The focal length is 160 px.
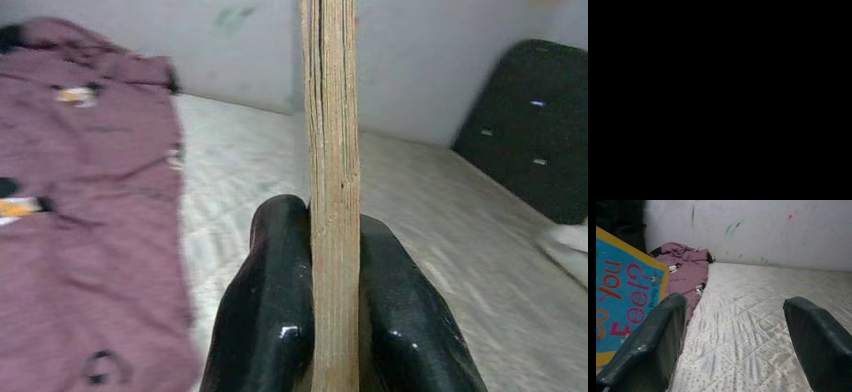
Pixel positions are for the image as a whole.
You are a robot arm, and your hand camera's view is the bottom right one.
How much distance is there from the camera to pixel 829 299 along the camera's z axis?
978 millimetres

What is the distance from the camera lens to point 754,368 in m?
0.538

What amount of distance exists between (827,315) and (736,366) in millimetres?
521

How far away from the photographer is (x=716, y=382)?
48.9 cm

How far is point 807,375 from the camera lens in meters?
0.079

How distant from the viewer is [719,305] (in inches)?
33.13

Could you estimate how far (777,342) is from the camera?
0.645 metres

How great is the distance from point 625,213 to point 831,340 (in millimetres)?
1197

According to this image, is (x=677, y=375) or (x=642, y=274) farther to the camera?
(x=677, y=375)

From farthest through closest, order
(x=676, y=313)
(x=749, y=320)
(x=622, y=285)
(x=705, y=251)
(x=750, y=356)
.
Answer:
(x=705, y=251)
(x=749, y=320)
(x=750, y=356)
(x=622, y=285)
(x=676, y=313)

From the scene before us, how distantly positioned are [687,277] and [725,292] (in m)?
0.264

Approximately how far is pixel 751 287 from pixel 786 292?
0.713 ft

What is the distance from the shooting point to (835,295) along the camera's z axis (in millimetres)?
1039

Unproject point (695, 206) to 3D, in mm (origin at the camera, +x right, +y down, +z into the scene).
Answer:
(-221, -669, 1228)

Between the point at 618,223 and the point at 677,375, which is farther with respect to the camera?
the point at 618,223

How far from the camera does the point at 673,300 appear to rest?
0.279ft

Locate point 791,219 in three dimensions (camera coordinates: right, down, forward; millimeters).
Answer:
(514, -584, 1247)

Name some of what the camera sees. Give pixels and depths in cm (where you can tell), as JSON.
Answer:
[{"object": "book cover", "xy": [620, 304]}, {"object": "mattress", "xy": [748, 320], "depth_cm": 75.2}]
